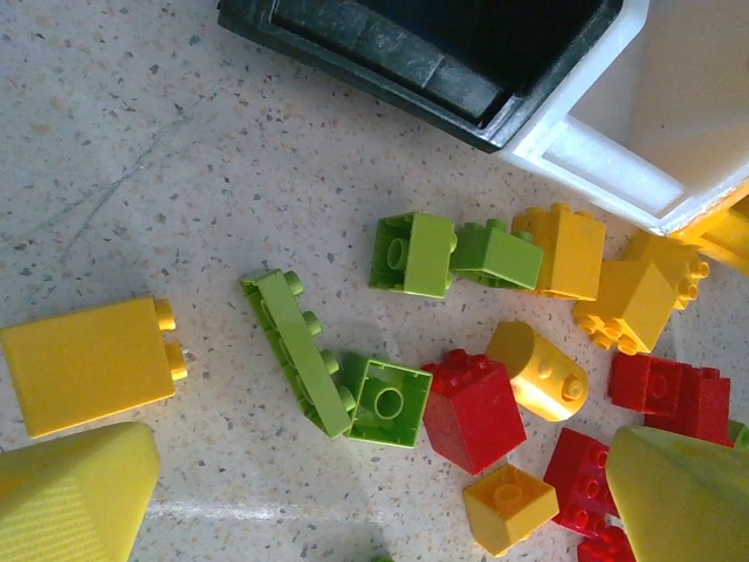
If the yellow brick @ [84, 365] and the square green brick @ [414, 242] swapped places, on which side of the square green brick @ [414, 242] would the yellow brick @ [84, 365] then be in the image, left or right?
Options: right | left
right
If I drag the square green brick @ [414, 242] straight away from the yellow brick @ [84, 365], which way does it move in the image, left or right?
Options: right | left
right
